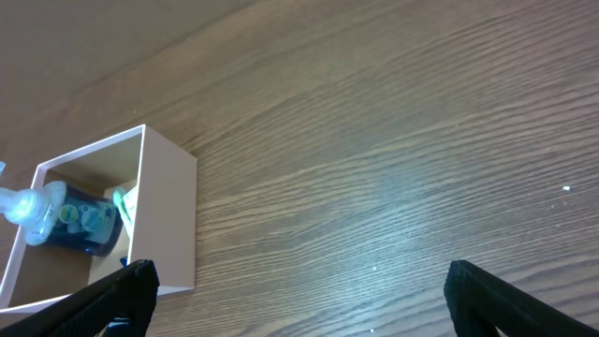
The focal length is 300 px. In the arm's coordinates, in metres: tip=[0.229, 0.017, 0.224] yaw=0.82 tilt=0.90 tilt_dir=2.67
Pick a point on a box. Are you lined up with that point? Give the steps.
Box: at (30, 281)
Where the gripper would land, going straight down: (375, 297)
Offset right in the image ≈ -0.401 m
Offset up in the image ≈ 0.014 m
Image right, in the arm's axes = (cos(yaw), sin(yaw)) = (cos(0.82), sin(0.82)) = (0.682, 0.731)
Image up, in the arm's axes = (-sin(yaw), cos(yaw)) = (-0.731, 0.682)
Move = offset right × image right + offset up × image up = -0.401 × (0.682, 0.731) + 0.014 × (-0.731, 0.682) = (-0.284, -0.284) m
Target = tip + move = (0.229, 0.017) + (-0.284, -0.284) = (-0.055, -0.267) m
Distance to move = √((-0.284)² + (-0.284)²) = 0.402 m
Lined up (within 0.02 m)? 0.402 ≥ 0.02, so no
